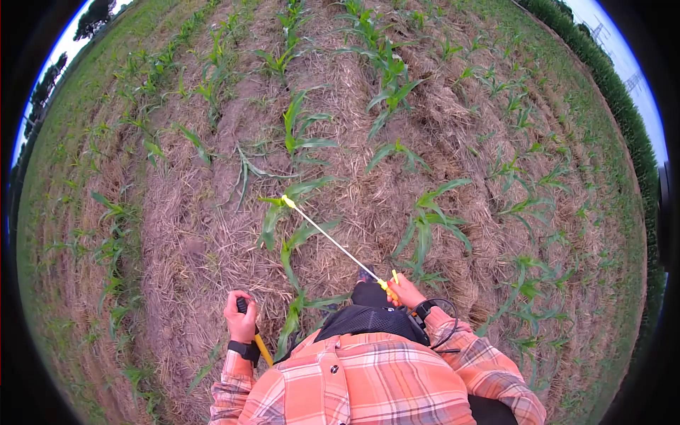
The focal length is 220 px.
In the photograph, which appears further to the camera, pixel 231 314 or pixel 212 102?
pixel 212 102

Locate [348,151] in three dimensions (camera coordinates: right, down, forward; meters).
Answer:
(0.050, -0.442, 1.420)

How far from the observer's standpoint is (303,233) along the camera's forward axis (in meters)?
1.000

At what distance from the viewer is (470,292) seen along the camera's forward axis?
109.6 cm

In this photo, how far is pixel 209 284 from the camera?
43.19 inches

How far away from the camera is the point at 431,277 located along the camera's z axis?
3.645 ft

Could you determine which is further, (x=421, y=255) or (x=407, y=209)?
(x=407, y=209)

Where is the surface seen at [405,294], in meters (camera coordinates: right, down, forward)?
(0.156, 0.190, 0.496)

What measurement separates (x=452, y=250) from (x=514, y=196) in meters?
0.877

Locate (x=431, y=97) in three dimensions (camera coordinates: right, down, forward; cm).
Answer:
(69.0, -91.8, 138.4)

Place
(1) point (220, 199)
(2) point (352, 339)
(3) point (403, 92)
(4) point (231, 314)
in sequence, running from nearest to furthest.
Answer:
(2) point (352, 339)
(4) point (231, 314)
(3) point (403, 92)
(1) point (220, 199)

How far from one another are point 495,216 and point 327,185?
1.291 meters

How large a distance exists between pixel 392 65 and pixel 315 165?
831 millimetres

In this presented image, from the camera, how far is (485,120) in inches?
60.67

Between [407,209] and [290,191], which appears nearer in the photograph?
[290,191]

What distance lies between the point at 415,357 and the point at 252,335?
1.070ft

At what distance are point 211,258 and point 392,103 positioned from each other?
4.529 ft

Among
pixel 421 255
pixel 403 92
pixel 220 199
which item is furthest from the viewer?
pixel 220 199

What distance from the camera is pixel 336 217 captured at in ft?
4.246

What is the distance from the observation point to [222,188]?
1.214 meters

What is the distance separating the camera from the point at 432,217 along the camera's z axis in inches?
39.62

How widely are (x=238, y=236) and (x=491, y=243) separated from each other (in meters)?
1.648

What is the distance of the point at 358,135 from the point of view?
4.685 ft
